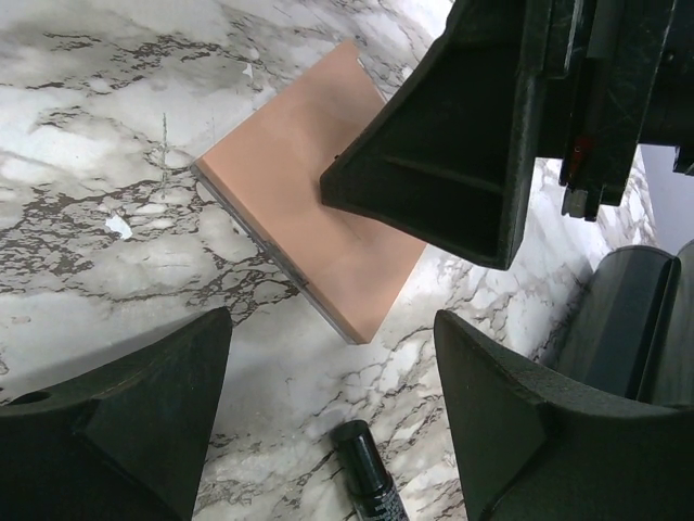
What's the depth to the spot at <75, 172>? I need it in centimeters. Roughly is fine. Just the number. 13
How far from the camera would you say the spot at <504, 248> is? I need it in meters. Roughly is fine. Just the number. 0.12
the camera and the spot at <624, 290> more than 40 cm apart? nope
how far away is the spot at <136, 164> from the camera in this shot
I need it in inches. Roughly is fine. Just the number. 6
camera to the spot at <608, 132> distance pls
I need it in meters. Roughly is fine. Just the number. 0.12
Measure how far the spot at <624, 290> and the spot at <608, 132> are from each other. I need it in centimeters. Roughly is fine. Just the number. 25
